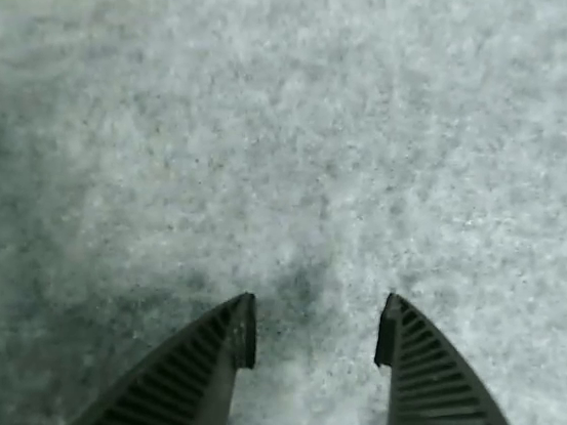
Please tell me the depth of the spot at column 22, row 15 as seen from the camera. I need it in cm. 16.5 centimeters
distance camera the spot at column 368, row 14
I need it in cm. 17.6 centimeters
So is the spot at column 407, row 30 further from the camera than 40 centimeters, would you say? No
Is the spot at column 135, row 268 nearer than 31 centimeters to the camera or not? Yes
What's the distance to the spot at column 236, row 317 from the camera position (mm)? 114 millimeters
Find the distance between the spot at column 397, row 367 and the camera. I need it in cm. 9.7 centimeters
